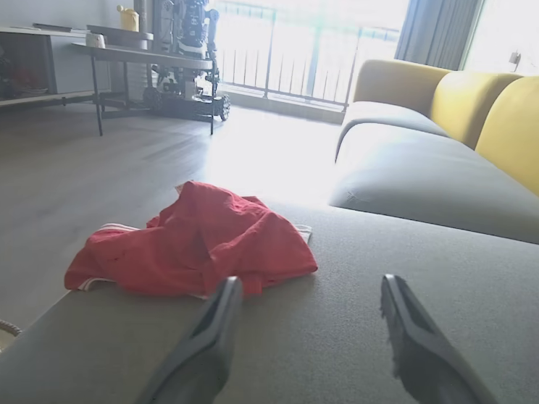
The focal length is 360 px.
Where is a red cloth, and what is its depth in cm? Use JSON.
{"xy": [216, 236], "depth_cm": 33.3}
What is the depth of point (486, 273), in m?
0.429
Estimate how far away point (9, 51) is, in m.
1.899
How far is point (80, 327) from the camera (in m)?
0.294
